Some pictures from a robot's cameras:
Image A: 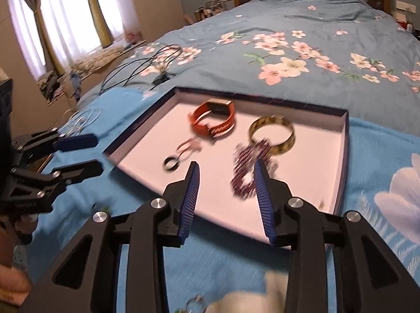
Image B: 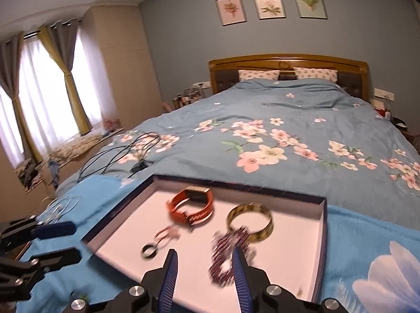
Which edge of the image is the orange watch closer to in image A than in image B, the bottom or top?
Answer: top
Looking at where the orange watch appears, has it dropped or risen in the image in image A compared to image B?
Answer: risen
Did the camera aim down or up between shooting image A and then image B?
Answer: up
